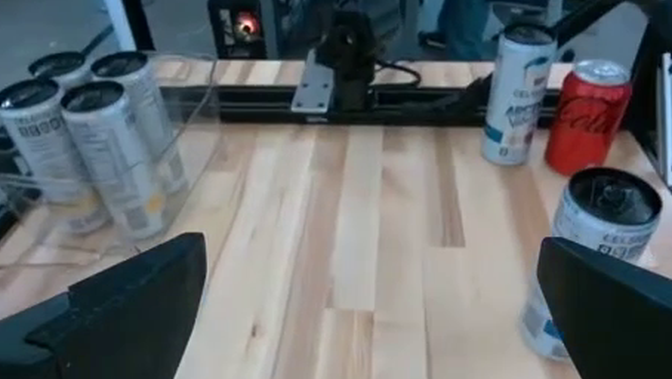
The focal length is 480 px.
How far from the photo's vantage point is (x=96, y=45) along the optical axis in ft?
9.657

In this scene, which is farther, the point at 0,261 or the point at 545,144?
the point at 545,144

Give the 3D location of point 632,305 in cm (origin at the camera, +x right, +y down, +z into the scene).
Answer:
(4.9, 1.9, 7.9)

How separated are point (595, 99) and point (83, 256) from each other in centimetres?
55.2

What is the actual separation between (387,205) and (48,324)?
47.5cm

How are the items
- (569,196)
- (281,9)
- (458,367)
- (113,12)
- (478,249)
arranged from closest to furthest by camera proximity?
1. (569,196)
2. (458,367)
3. (478,249)
4. (281,9)
5. (113,12)

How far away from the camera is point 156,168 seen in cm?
47.9

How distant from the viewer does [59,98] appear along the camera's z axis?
0.421 metres

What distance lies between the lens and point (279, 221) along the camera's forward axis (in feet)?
1.696

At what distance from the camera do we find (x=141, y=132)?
45.5 centimetres

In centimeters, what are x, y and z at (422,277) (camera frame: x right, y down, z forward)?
(8.1, 8.3, 45.4)

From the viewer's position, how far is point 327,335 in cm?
41.1

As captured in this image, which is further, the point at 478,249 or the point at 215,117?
the point at 215,117

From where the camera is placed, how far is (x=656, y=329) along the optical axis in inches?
2.93

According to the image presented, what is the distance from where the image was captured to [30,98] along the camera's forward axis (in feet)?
1.374

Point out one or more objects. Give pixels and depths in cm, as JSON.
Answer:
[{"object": "loose red can", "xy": [589, 116], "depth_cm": 50.7}]

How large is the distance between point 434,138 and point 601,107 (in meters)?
0.195

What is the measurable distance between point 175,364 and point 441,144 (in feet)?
1.811
